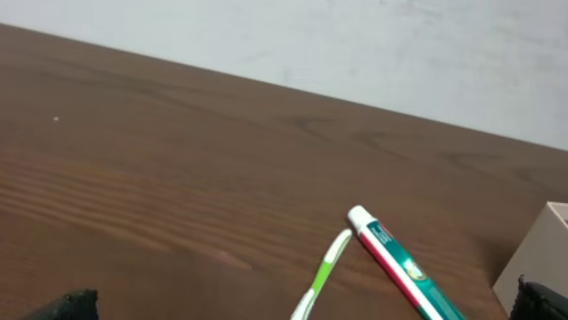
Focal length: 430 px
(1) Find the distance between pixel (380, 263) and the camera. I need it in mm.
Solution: About 341 mm.
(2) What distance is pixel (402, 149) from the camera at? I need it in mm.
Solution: About 524 mm.
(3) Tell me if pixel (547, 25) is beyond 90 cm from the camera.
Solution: No.
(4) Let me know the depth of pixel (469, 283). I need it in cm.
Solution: About 34.9 cm.
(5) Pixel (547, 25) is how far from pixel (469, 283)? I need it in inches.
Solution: About 14.7 in.
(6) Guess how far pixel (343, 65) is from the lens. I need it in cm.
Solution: About 59.7 cm.
